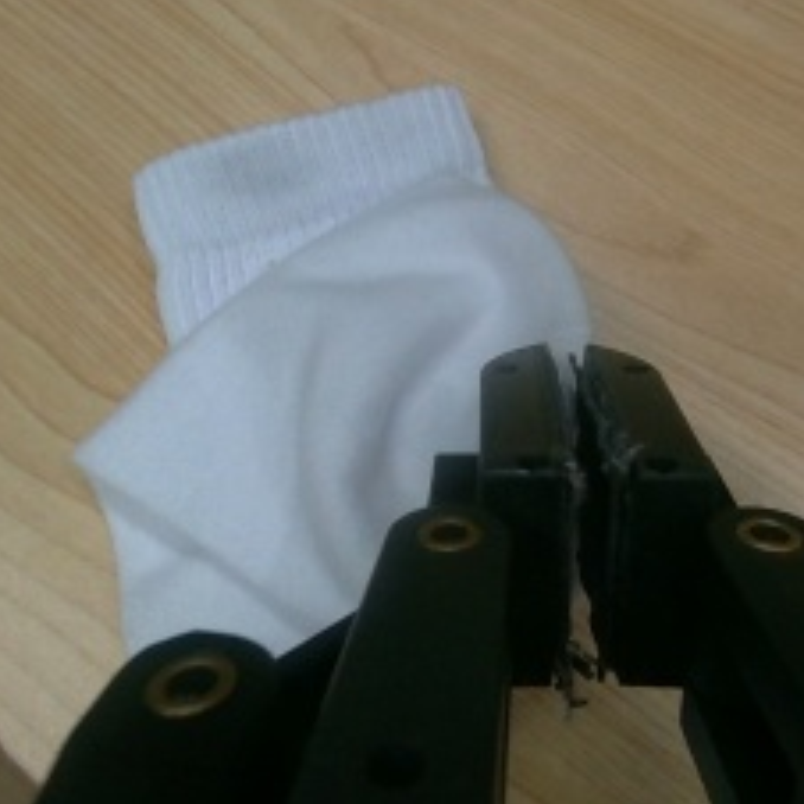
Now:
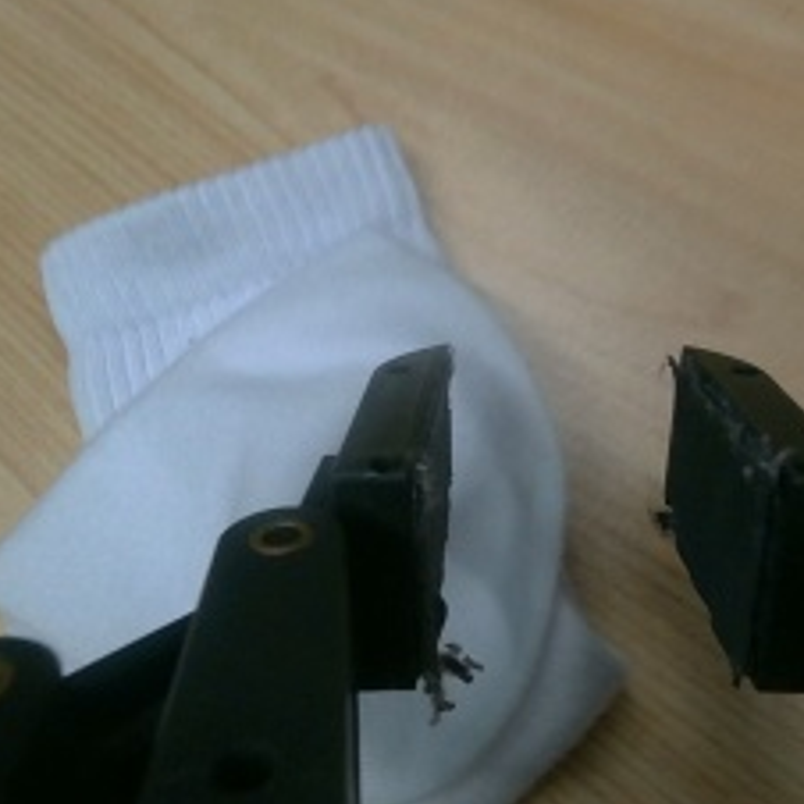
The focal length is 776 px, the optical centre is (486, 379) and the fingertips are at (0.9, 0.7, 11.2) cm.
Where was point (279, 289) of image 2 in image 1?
[355, 223]
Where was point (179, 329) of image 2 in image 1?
[259, 251]
